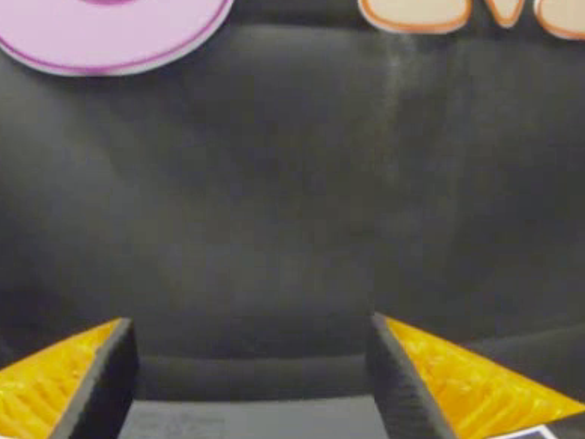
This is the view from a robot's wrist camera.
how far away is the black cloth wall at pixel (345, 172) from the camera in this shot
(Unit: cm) Roughly 36 cm.
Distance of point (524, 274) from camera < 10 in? No.
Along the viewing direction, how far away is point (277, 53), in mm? Roughly 330 mm.
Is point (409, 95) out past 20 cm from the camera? Yes.
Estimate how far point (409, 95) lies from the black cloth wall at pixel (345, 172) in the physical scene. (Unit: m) Roughly 0.08 m.
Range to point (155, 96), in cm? Roughly 33 cm.
